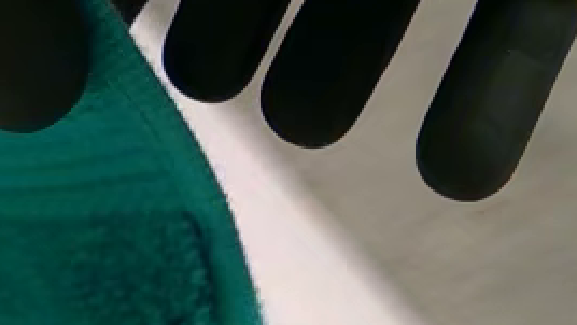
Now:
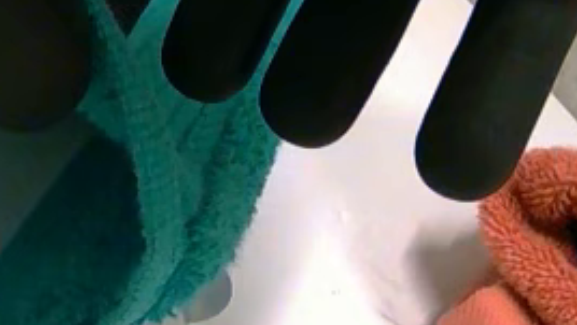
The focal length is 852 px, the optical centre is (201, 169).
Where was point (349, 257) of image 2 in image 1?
out of view
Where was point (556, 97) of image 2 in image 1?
[412, 322]
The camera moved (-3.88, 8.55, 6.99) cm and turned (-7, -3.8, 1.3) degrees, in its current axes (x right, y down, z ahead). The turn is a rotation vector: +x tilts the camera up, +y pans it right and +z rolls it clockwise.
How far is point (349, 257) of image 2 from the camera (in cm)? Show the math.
Same point in image 1: out of view, so can't triangulate
Depth by eye ≈ 27.0 cm
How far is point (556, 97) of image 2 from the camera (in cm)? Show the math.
Same point in image 1: (412, 322)
Lens distortion: small
With the camera's turn undone = (412, 322) rotated by (7, 3.8, -1.3) degrees = (472, 213)
Shift in y = 213 - 97 = 116 px
Pixels from centre = 213 - 169 = 44 px
Depth = (focal length · move down - pixels from centre · move ahead) / shift = (852 · 8.55 - 44 · 6.99) / 116 = (7284.6 - 307.56) / 116 = 6977.04 / 116 = 60.1 cm
